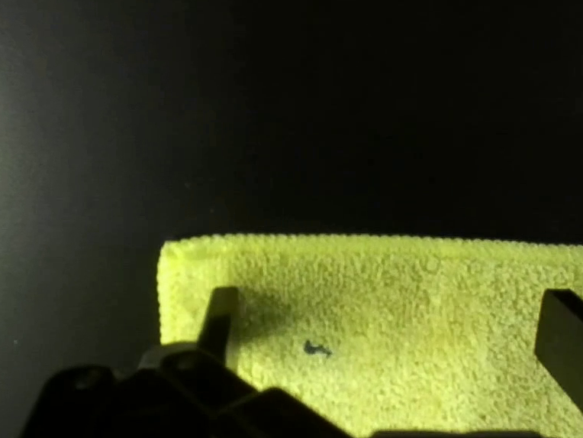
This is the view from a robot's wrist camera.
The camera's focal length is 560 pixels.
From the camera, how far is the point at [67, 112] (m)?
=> I'd estimate 0.148 meters.
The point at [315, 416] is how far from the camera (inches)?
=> 3.6 inches, roughly.
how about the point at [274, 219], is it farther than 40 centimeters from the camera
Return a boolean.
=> false
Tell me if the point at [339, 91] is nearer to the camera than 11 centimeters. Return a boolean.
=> false
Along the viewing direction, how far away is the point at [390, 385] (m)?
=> I'd say 0.170 meters.
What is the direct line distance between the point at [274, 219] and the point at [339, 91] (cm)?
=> approx 4.0 centimeters
